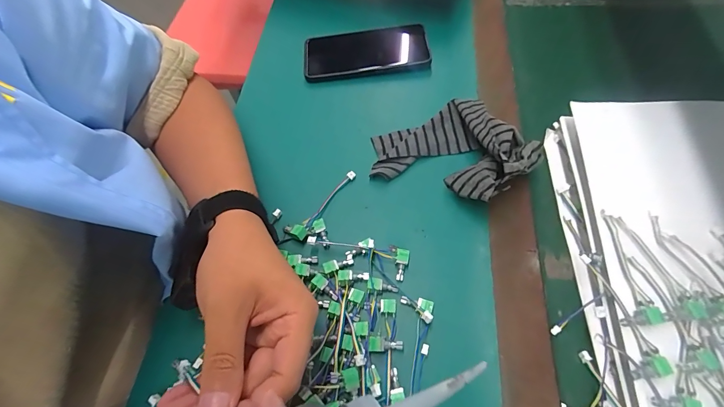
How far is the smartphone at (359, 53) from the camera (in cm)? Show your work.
Opposite edges: (304, 61), (428, 45)
Real span parallel to the image plane ≈ 16.5 cm
Span in pixels = √((428 − 304)² + (61 − 45)²) = 125 px
Focal length ≈ 350 px
Distance from the camera = focal length × real span / span in pixels = 350 × 16.5 / 125 = 46.2 cm
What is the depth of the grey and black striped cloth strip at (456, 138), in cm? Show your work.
Opposite edges: (373, 137), (530, 171)
Real span parallel to the image plane ≈ 16.6 cm
Span in pixels = √((530 − 373)² + (171 − 137)²) = 161 px
Distance from the camera = focal length × real span / span in pixels = 350 × 16.6 / 161 = 36.1 cm
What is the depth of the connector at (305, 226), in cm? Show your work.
Opposite edges: (288, 235), (356, 176)
Real span parallel to the image plane ≈ 9.3 cm
Span in pixels = √((356 − 288)² + (235 − 176)²) = 90 px
Distance from the camera = focal length × real span / span in pixels = 350 × 9.3 / 90 = 36.2 cm
